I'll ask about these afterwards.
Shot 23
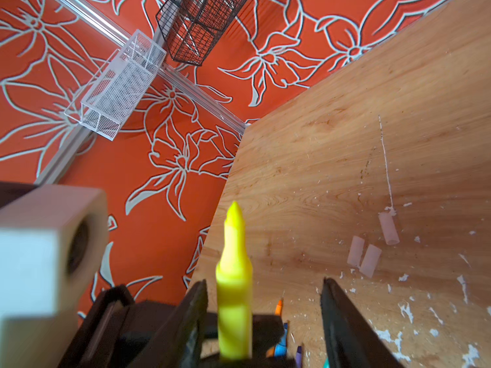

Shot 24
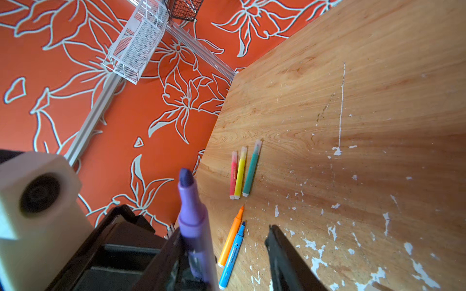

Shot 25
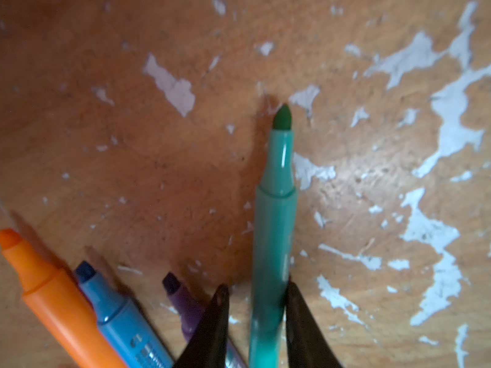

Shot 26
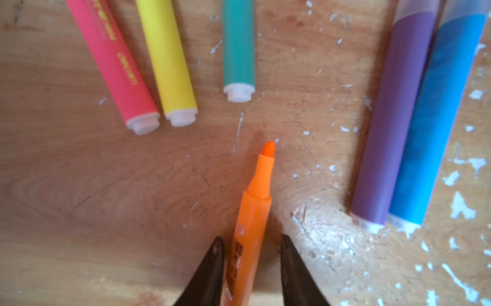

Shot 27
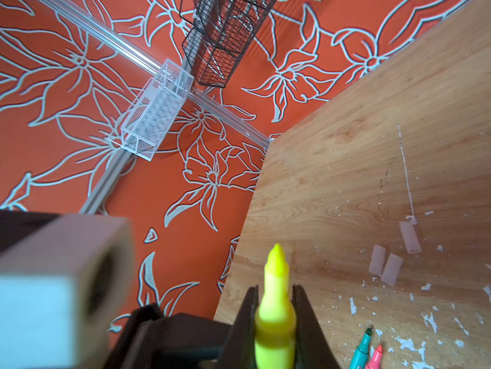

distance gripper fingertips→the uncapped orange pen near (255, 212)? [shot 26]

About 2.5 cm.

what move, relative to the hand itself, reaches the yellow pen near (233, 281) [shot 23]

Left 1.1 cm; up 1.0 cm; back 0.3 cm.

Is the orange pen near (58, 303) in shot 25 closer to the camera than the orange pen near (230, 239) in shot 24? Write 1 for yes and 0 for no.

1

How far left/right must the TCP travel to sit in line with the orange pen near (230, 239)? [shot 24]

Right 1.0 cm.

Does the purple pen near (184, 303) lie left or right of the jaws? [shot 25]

Left.

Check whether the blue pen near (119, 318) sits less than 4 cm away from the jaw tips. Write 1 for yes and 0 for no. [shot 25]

0

